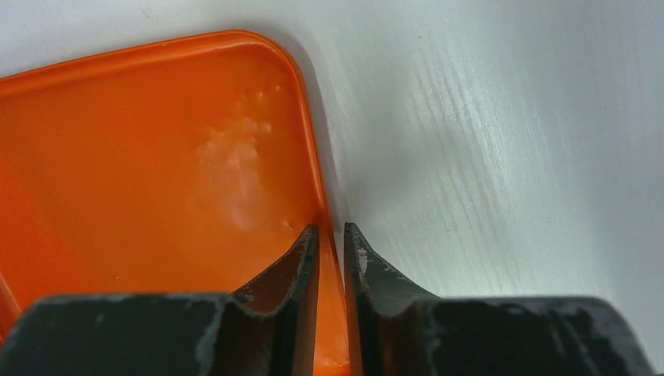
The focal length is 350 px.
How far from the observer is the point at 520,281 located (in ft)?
0.488

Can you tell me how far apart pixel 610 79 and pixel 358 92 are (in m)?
0.089

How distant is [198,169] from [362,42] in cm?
8.4

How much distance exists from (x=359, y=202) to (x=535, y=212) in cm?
7.1

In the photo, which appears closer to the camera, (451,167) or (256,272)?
(451,167)

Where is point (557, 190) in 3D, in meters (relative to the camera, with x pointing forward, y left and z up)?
(0.134, -0.089, -0.001)

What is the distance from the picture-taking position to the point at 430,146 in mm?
134

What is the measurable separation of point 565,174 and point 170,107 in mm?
158

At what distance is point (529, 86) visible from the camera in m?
0.123

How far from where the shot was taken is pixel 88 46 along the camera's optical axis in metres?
0.137

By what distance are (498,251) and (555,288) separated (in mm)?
32

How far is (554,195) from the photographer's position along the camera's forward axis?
13.5 cm

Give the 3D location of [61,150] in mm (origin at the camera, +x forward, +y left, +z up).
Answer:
(150, 118, 17)

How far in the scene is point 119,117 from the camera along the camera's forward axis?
0.142 m

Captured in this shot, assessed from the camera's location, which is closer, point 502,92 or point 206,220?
point 502,92

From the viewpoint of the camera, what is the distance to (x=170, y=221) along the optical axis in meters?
0.156

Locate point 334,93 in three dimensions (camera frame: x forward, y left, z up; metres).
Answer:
(0.131, -0.001, 0.036)

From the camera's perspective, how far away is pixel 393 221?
0.146 m

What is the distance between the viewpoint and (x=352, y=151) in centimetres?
13.8

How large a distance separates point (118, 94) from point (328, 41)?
0.088m
